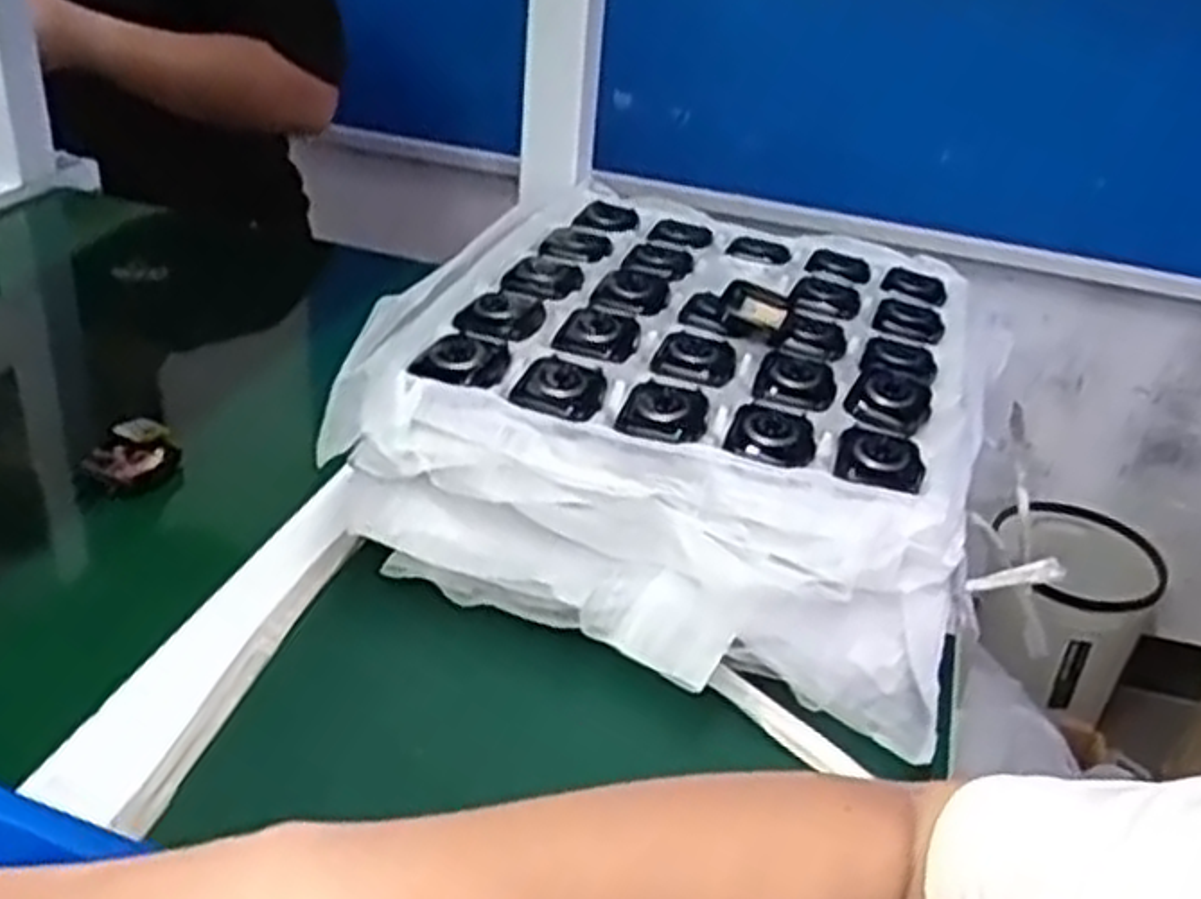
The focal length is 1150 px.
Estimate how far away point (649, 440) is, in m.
0.542
